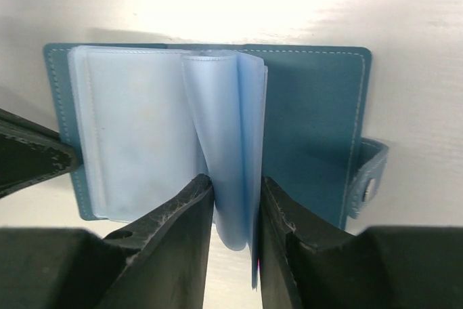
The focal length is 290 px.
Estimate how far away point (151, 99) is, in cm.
14.5
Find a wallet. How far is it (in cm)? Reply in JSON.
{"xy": [237, 113], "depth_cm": 13.6}
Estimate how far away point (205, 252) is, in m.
0.119
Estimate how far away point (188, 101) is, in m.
0.143
